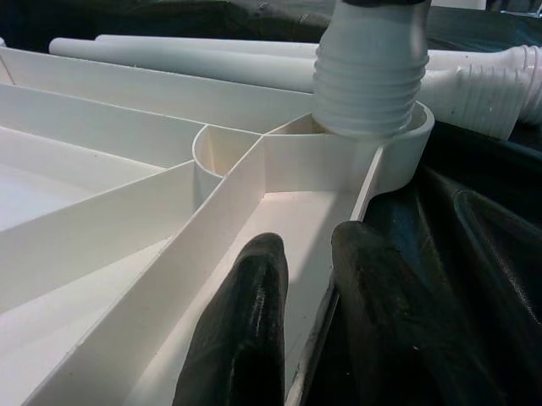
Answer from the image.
> dist the point at [47, 113] to the point at [90, 368]? [cm]
20.6
> depth of the point at [90, 368]
[cm]
8.7
> Looking at this photo, what's the depth of the point at [110, 351]? [cm]
9.3
> Please compare the point at [218, 84] and the point at [273, 259] and say which is nearer to the camera.
point at [273, 259]
> Camera distance of the point at [342, 20]? [cm]
14.3
> Can you tell me whether the point at [393, 111] or the point at [47, 113] is closer to the camera?
point at [393, 111]
> How far off is the point at [393, 111] from the point at [342, 20]? [cm]
4.4
> Can you estimate how far the point at [218, 84] is from the point at [273, 259]? [cm]
16.7
